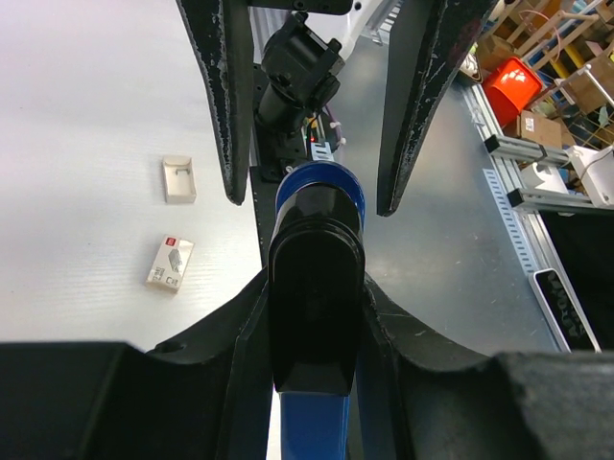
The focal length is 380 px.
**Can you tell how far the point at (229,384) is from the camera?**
roughly 6.8 cm

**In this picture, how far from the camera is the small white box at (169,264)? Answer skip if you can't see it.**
roughly 36.0 cm

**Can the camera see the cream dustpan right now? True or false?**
false

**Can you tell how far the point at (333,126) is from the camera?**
roughly 56.5 cm

